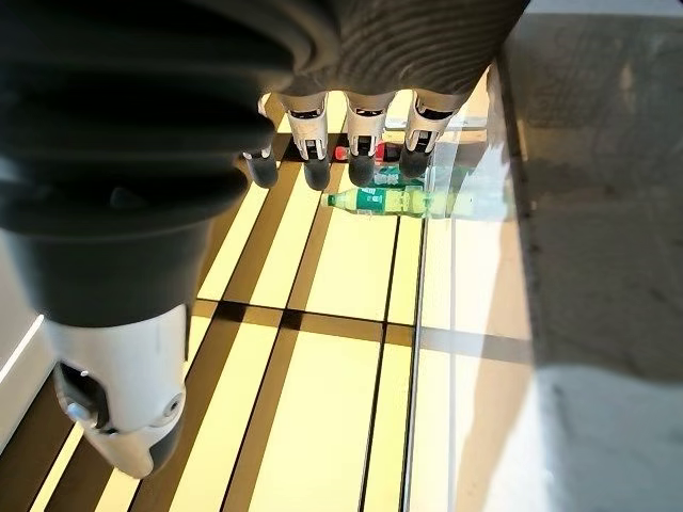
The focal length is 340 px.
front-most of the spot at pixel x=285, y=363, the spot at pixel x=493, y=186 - the spot at pixel x=493, y=186
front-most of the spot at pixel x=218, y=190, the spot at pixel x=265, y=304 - the spot at pixel x=218, y=190
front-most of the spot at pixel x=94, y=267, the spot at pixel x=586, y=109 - the spot at pixel x=94, y=267
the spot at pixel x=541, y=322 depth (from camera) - 0.07 m
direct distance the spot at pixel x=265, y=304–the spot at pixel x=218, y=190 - 0.69 m
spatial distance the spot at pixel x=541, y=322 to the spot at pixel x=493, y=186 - 0.06 m
